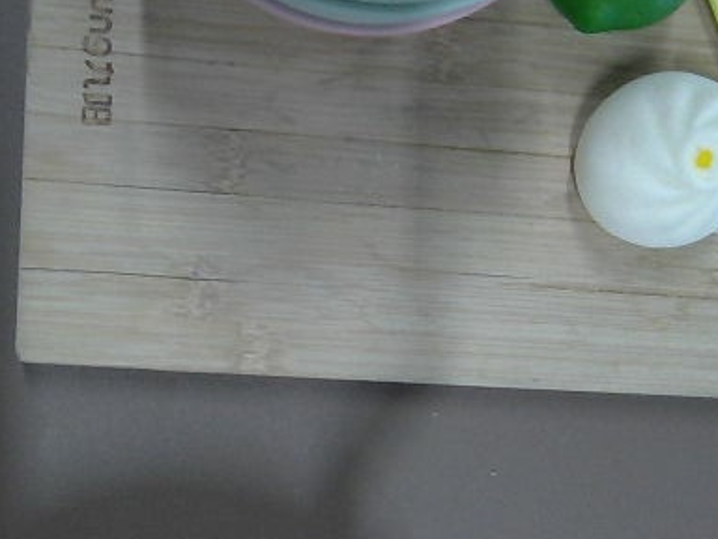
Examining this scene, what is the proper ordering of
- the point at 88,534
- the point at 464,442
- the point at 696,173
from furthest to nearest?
1. the point at 464,442
2. the point at 88,534
3. the point at 696,173

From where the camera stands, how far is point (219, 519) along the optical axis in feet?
1.071

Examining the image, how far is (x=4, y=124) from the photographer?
30.1 centimetres

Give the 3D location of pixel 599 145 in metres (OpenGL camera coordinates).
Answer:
(0.081, 0.042, -0.305)

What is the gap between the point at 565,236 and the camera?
0.327 m

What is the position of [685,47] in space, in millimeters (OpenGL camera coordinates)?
(116, 79, -329)

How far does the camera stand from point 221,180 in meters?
0.301

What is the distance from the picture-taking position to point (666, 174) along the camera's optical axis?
29.6 centimetres

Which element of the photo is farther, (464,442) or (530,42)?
(464,442)

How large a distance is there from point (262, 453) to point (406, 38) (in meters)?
0.161

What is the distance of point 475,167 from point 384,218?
38mm

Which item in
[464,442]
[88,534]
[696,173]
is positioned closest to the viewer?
[696,173]

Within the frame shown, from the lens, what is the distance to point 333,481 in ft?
1.095

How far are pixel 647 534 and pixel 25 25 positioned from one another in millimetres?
310

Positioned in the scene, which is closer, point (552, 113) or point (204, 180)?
point (204, 180)

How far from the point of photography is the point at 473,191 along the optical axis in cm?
31.9

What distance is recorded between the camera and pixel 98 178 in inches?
11.52

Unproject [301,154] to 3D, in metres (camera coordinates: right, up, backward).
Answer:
(-0.020, 0.040, -0.306)

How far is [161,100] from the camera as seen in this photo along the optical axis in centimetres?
29.5

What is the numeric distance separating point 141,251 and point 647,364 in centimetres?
19.3

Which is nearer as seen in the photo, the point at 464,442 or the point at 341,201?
the point at 341,201

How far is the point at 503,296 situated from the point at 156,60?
0.150m

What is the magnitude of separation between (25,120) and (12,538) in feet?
0.510
